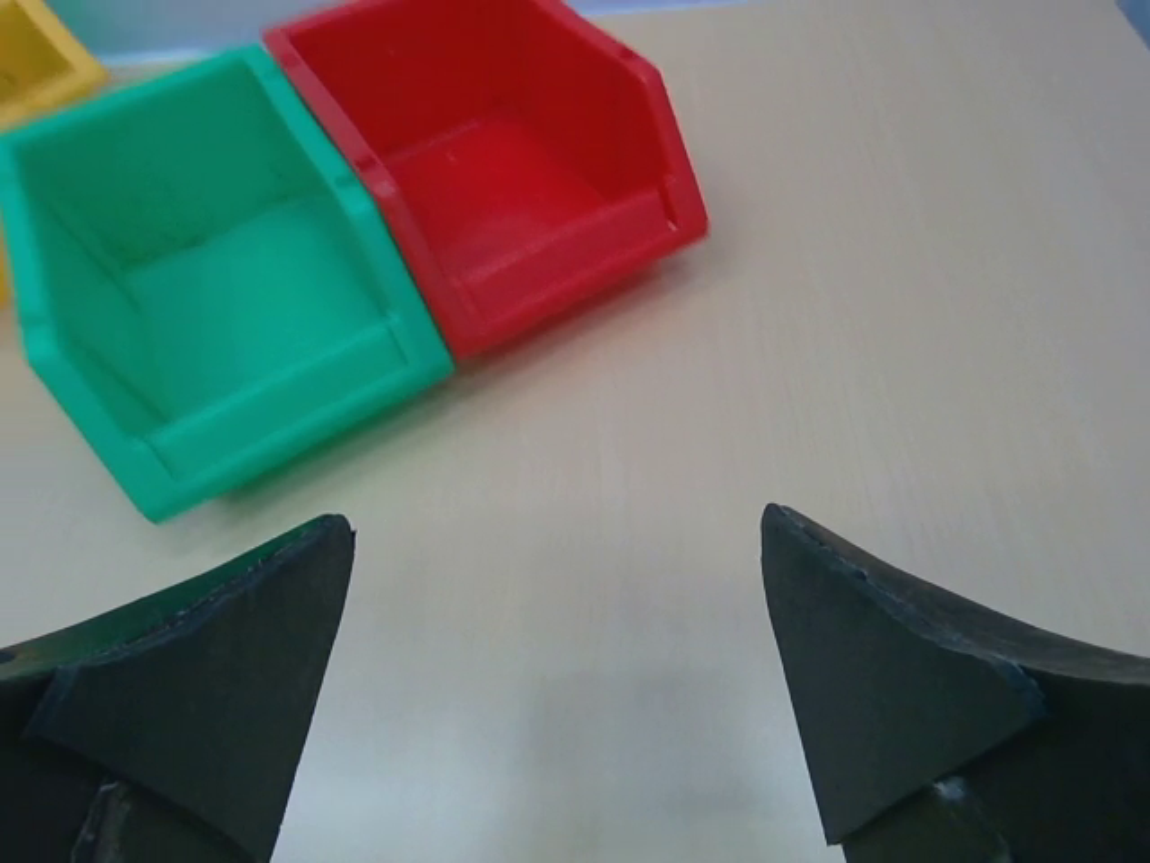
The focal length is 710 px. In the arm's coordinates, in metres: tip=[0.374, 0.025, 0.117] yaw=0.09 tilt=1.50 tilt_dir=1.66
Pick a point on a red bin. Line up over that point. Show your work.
Red bin: at (513, 142)
Where the gripper would land: (598, 673)
Error right in the image ~ -0.035 m
Error up in the image ~ 0.268 m
Image right, in the arm's axes = (cos(yaw), sin(yaw)) = (cos(0.09), sin(0.09)) = (0.996, 0.090)
Image up, in the arm's axes = (-sin(yaw), cos(yaw)) = (-0.090, 0.996)
Move = error right * image right + error up * image up = -0.035 * (0.996, 0.090) + 0.268 * (-0.090, 0.996) = (-0.059, 0.264) m
Goal = tip + move = (0.374, 0.025) + (-0.059, 0.264) = (0.315, 0.289) m
Distance to move = sqrt((-0.059)**2 + 0.264**2) = 0.271 m
Lined up before moving (within 0.02 m)? 0.271 >= 0.02, so no
